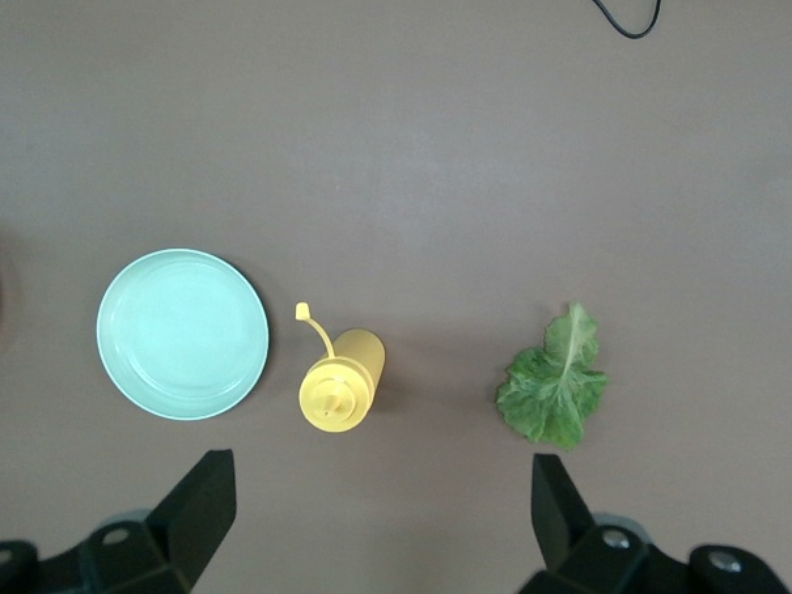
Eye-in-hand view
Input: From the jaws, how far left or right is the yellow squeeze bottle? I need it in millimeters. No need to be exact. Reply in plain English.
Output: That's 57 mm left.
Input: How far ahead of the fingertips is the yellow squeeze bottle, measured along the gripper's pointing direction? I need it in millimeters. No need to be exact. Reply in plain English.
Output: About 257 mm, forward only.
